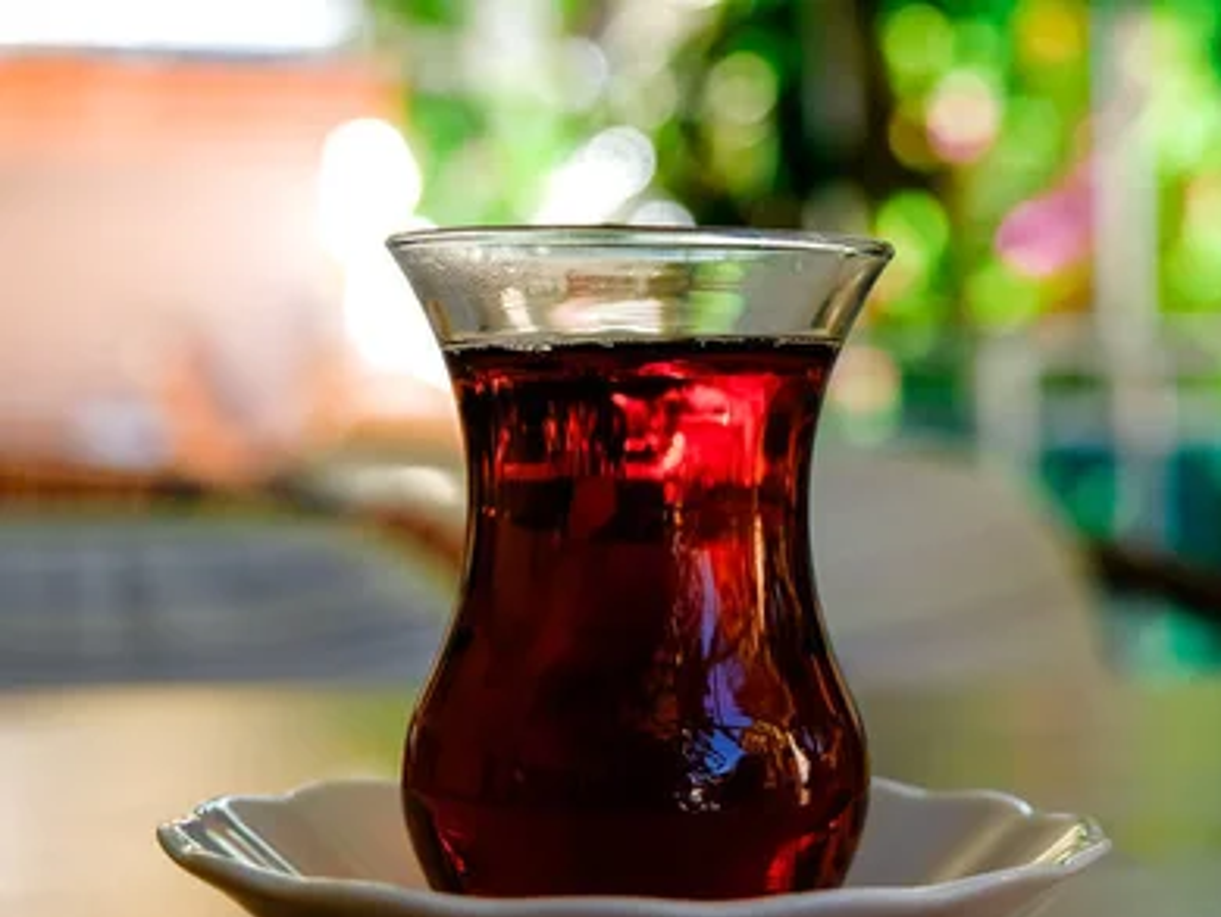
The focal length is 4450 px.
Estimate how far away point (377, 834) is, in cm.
60.8
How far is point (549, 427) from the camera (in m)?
0.542
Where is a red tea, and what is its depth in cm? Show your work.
Position in the image: (637, 633)
Endpoints: (624, 890), (649, 345)
Apparent size = √((649 - 624)² + (890 - 345)²) = 546 px
Physical size ≈ 6.6 cm
Distance from the camera = focal length · physical size / apparent size = 4450 · 6.6 / 546 = 53.8 cm
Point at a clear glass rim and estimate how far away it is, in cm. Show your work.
Position in the image: (643, 236)
Endpoints: (392, 236), (887, 248)
Apparent size = √((887 - 392)² + (248 - 236)²) = 495 px
Physical size ≈ 5.9 cm
Distance from the camera = focal length · physical size / apparent size = 4450 · 5.9 / 495 = 53.0 cm
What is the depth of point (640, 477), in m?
0.542
